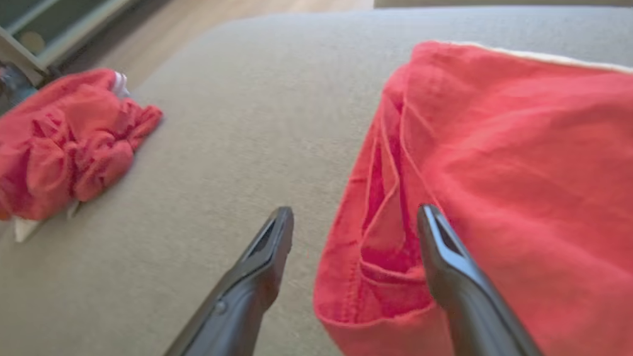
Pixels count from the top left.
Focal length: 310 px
Input: Please determine whether pixel 453,177 is closer to the camera than pixel 57,202. (yes/no)
Output: yes
Input: i need the depth for pixel 161,262
Report lengths in centimetres. Digits only.
Output: 23.4
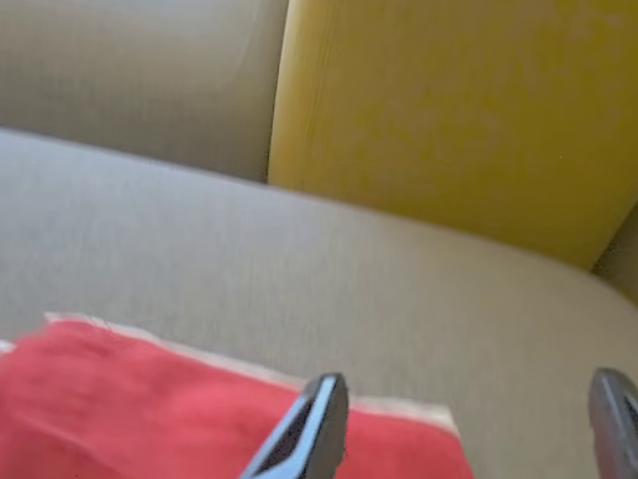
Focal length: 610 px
Input: Please determine whether pixel 141,300 is closer to the camera than pixel 152,424. (yes/no)
Output: no
Input: i need the depth for pixel 506,172
Report lengths in centimetres. Digits only.
Output: 46.3
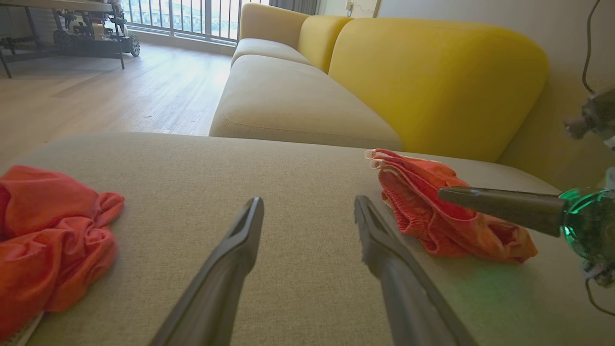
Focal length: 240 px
Input: Please determine whether pixel 173,50 is closer to the camera than pixel 153,272. (yes/no)
Output: no
Input: i need the depth for pixel 79,185
Report lengths in centimetres. Digits only.
Output: 19.1
